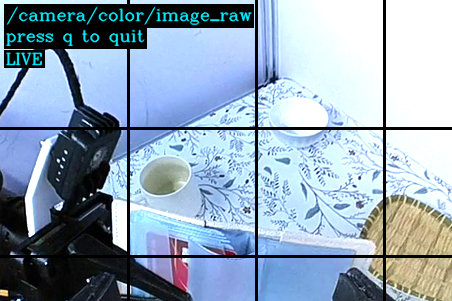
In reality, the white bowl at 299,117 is 0.115 metres wide.
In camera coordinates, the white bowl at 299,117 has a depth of 0.659 metres.
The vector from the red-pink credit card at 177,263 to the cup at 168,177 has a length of 0.376 metres.
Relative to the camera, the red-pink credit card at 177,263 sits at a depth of 0.171 metres.
